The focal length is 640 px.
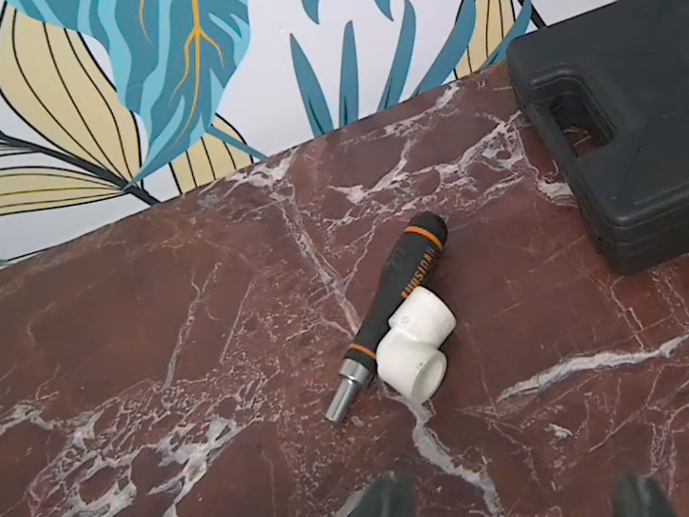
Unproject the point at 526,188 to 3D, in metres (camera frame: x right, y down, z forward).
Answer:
(0.152, -0.054, 0.520)

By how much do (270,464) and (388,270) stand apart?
137mm

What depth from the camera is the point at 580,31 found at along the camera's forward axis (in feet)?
1.673

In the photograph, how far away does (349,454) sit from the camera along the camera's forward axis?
448 mm

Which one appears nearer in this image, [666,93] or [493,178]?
[666,93]

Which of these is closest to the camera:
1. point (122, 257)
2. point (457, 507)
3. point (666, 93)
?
point (457, 507)

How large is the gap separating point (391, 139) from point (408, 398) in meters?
0.254

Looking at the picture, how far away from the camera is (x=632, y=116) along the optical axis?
434 mm

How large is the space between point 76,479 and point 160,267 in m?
0.167

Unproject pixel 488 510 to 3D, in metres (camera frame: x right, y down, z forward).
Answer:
(0.087, 0.135, 0.392)

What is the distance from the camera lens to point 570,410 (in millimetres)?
402

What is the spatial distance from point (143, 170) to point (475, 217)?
340 mm

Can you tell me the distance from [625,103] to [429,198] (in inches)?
7.29

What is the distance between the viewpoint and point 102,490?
1.668 ft

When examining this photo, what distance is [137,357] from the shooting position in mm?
568

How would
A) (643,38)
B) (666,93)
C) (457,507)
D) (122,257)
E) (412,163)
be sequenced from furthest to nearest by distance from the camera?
1. (122,257)
2. (412,163)
3. (643,38)
4. (666,93)
5. (457,507)

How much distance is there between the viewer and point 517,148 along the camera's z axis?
55.1cm

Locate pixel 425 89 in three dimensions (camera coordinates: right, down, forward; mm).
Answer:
(87, -170, 673)

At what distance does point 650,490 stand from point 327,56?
0.590 m

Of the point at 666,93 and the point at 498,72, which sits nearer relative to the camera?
the point at 666,93

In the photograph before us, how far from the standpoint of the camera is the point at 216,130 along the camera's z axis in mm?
668

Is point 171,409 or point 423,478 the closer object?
point 423,478

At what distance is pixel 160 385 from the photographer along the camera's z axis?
0.544m
